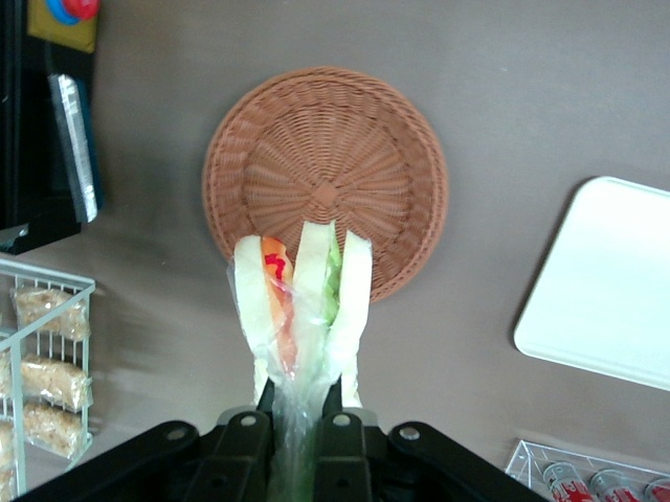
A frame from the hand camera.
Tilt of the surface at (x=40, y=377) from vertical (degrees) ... 85
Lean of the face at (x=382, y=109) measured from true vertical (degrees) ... 27
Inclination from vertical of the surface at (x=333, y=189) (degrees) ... 88
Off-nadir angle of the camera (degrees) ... 18
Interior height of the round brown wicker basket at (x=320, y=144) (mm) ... 45
